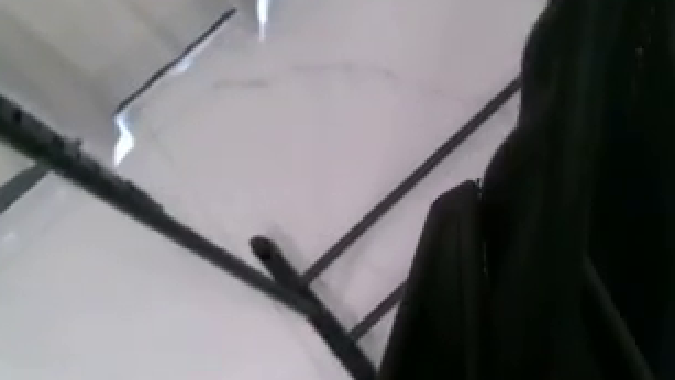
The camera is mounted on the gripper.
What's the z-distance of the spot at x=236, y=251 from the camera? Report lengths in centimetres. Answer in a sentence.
Measured from the camera, the spot at x=236, y=251 is 133.6 cm away.
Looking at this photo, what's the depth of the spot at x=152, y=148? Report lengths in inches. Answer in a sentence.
The estimated depth of the spot at x=152, y=148 from the camera is 59.8 in.
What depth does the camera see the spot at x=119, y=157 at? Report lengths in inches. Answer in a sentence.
The spot at x=119, y=157 appears at a camera distance of 60.7 in.
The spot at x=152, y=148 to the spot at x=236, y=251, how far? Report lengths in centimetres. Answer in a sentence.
A straight line from the spot at x=152, y=148 to the spot at x=236, y=251 would be 32.9 cm long.
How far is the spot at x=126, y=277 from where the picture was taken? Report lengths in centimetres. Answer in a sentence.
The distance between the lens and the spot at x=126, y=277 is 140.7 cm.
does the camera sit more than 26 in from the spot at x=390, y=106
Yes.
